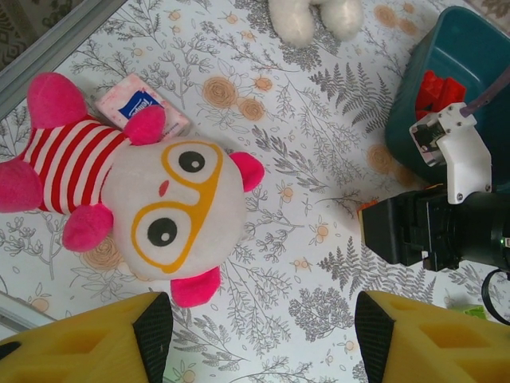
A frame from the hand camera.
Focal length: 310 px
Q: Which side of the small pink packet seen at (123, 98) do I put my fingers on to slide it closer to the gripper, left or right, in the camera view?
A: Left
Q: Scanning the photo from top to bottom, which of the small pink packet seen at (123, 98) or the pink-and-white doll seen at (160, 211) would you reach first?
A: The small pink packet
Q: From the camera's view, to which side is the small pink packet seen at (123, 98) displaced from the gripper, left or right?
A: Left
